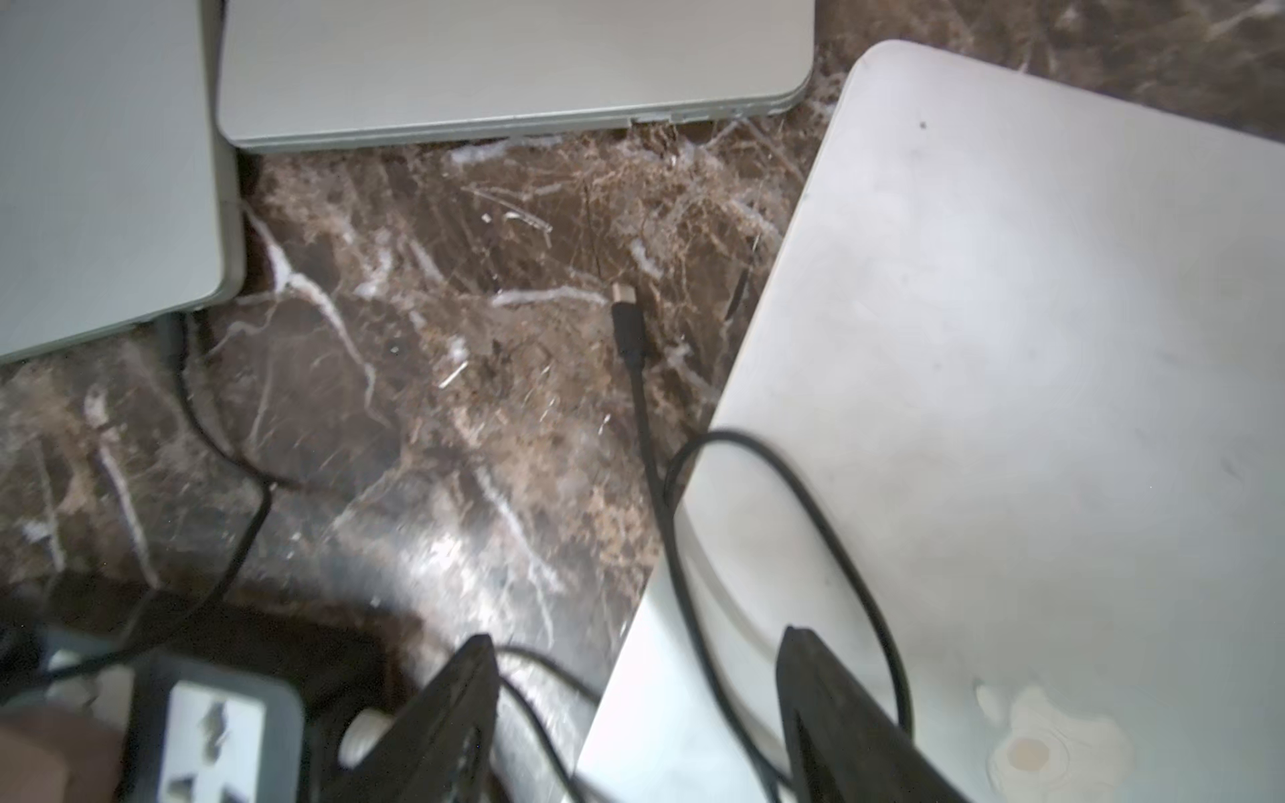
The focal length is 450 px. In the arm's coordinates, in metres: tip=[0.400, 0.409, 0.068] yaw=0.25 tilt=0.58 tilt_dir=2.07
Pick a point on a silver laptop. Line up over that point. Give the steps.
Silver laptop: pixel (341, 73)
Spot straight below the gripper: (660, 604)
Error right in the image ≈ -0.112 m
Error up in the image ≈ 0.162 m
Image right, in the arm's axes = (cos(yaw), sin(yaw)) = (cos(0.25), sin(0.25)) = (0.969, 0.247)
Image up, in the arm's axes = (-sin(yaw), cos(yaw)) = (-0.247, 0.969)
Move = error right × image right + error up × image up = -0.112 × (0.969, 0.247) + 0.162 × (-0.247, 0.969) = (-0.149, 0.129) m
Goal = tip + move = (0.400, 0.409) + (-0.149, 0.129) = (0.251, 0.538) m
Distance to move = √((-0.149)² + 0.129²) = 0.197 m
Lined up to begin with (within 0.02 m)? 0.197 ≥ 0.02, so no
